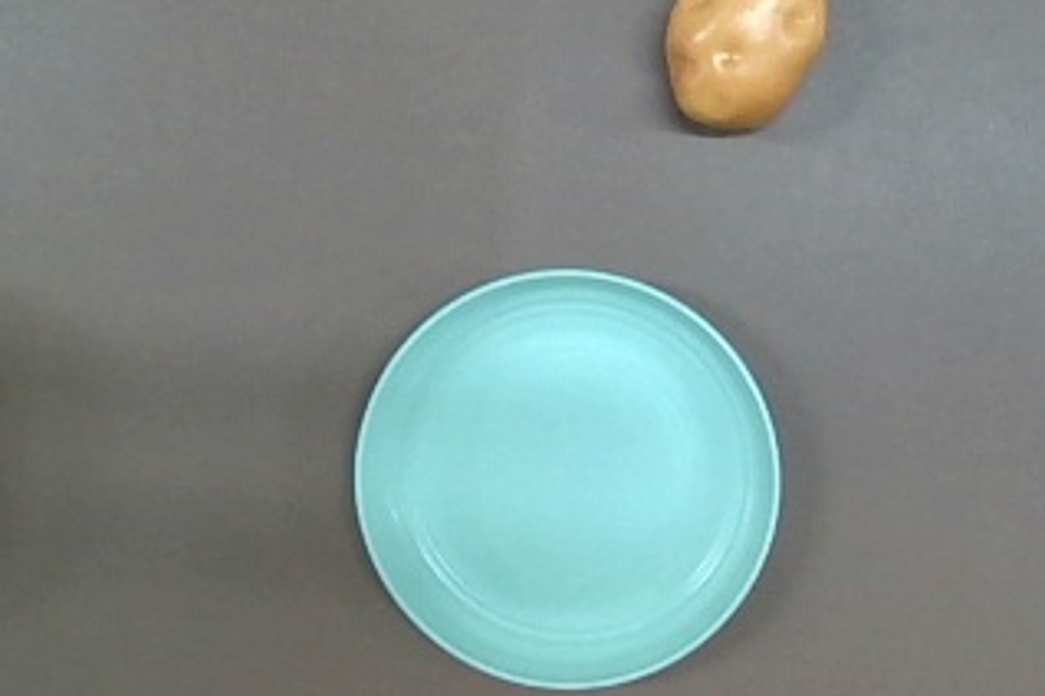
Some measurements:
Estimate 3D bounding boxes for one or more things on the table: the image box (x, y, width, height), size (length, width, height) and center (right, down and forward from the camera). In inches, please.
turquoise plate: [355, 269, 424, 420]; [7.7, 7.6, 0.8]; [0.9, 2.5, 24.0] in

